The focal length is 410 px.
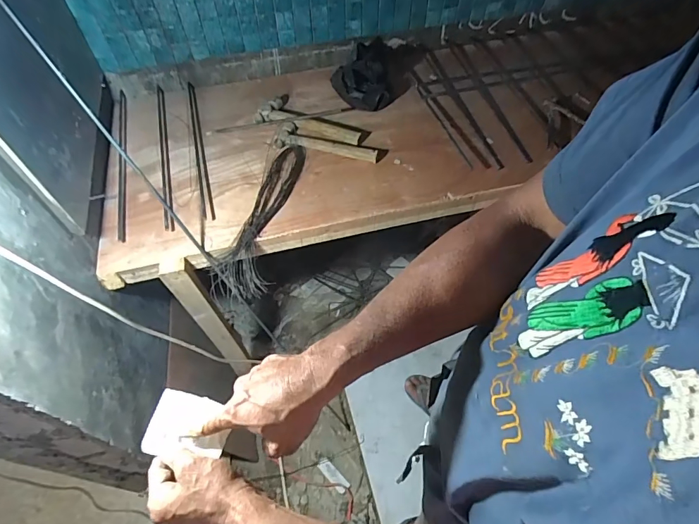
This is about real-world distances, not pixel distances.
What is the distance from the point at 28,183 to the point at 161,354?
1.896 feet

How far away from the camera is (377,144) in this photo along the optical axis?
3.630ft

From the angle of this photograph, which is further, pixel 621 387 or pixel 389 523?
pixel 389 523

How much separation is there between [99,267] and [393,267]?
1.145 metres

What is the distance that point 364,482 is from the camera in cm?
131.6

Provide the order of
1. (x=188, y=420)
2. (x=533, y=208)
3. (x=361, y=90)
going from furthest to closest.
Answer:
(x=361, y=90), (x=188, y=420), (x=533, y=208)

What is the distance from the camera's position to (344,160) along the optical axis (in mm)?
1076

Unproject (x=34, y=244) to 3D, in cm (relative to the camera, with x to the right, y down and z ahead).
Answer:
(-54.2, -3.1, 71.1)

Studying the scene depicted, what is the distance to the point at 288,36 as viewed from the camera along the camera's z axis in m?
1.306

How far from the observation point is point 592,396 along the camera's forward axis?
0.248 metres

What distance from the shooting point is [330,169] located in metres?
1.063

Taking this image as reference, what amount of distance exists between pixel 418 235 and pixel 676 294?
5.220 feet

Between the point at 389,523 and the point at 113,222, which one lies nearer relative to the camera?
the point at 113,222

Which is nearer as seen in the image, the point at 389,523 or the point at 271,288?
the point at 389,523

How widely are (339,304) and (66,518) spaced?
1126mm

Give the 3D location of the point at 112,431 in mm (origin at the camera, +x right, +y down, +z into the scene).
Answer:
(-459, 328, 799)

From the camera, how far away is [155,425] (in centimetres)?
46.5

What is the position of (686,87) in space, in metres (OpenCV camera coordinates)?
(0.198, -0.102, 0.242)

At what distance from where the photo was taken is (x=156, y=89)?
1.322 m

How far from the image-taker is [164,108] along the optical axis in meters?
1.328

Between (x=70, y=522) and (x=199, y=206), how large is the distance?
1.103m

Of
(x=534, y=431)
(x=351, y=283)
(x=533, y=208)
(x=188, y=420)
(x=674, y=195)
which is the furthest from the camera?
(x=351, y=283)

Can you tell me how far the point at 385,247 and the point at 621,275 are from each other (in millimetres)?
1562
